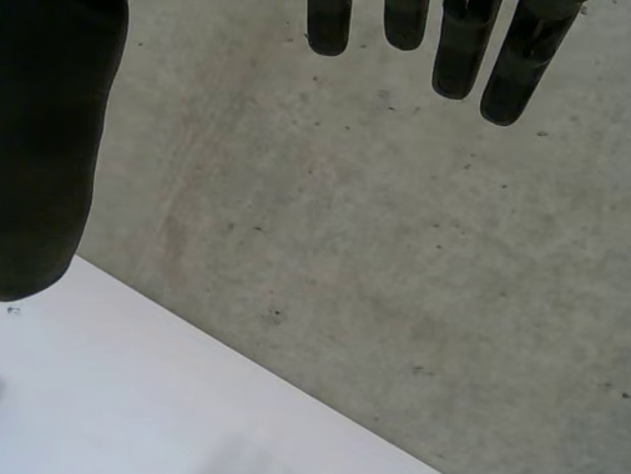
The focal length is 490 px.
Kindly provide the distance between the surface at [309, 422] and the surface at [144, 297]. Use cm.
29.2 cm.
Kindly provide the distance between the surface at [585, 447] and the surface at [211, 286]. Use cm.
53.1 cm.
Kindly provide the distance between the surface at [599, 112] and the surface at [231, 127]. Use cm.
46.6 cm.
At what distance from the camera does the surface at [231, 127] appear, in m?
0.671 m.
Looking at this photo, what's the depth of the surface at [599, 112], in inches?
23.3 in.
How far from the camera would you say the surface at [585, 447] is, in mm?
626 mm.
